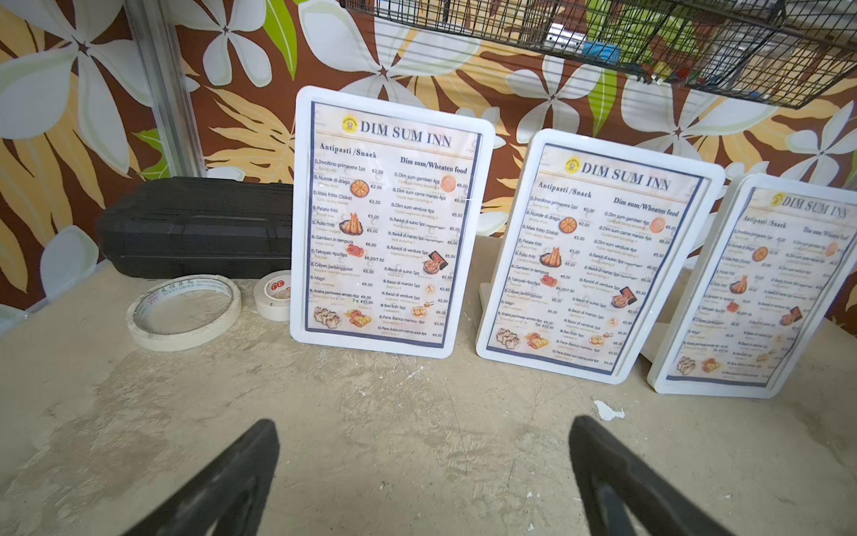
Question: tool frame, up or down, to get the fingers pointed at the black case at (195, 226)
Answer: Down.

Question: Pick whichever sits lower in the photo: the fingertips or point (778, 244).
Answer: The fingertips.

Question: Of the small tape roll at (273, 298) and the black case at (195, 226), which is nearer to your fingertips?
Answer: The small tape roll.

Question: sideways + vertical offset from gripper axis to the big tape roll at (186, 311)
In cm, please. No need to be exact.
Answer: Left 25 centimeters / down 9 centimeters.

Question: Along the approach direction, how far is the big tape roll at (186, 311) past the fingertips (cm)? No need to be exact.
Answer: 19 centimeters.

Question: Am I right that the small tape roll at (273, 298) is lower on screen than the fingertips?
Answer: No.

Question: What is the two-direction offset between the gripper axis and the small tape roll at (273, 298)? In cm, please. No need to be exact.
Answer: Left 16 centimeters / down 9 centimeters.

